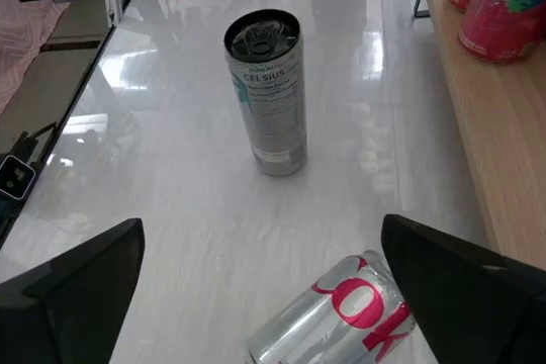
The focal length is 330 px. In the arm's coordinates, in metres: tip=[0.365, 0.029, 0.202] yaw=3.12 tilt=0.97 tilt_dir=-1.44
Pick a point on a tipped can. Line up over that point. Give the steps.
Tipped can: at (339, 313)
Going straight down, the gripper lands at: (291, 320)
Offset right in the image ≈ 0.031 m
Offset up in the image ≈ 0.002 m
Image right, in the arm's axes = (cos(yaw), sin(yaw)) = (cos(3.12), sin(3.12)) = (-1.000, 0.022)
Image up, in the arm's axes = (-sin(yaw), cos(yaw)) = (-0.022, -1.000)
Move = offset right * image right + offset up * image up = 0.031 * (-1.000, 0.022) + 0.002 * (-0.022, -1.000) = (-0.031, -0.001) m
Goal = tip + move = (0.365, 0.029) + (-0.031, -0.001) = (0.334, 0.028) m
Distance to move = sqrt((-0.031)^2 + (-0.001)^2) = 0.031 m
Lined up to begin with (within 0.02 m)? 0.031 >= 0.02, so no
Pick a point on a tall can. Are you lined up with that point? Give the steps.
Tall can: at (269, 91)
Going straight down, the gripper lands at: (291, 320)
Offset right in the image ≈ 0.003 m
Offset up in the image ≈ 0.145 m
Image right, in the arm's axes = (cos(yaw), sin(yaw)) = (cos(3.12), sin(3.12)) = (-1.000, 0.022)
Image up, in the arm's axes = (-sin(yaw), cos(yaw)) = (-0.022, -1.000)
Move = offset right * image right + offset up * image up = 0.003 * (-1.000, 0.022) + 0.145 * (-0.022, -1.000) = (-0.006, -0.145) m
Goal = tip + move = (0.365, 0.029) + (-0.006, -0.145) = (0.359, -0.116) m
Distance to move = sqrt((-0.006)^2 + (-0.145)^2) = 0.145 m
Lined up (within 0.02 m)? 0.145 >= 0.02, so no
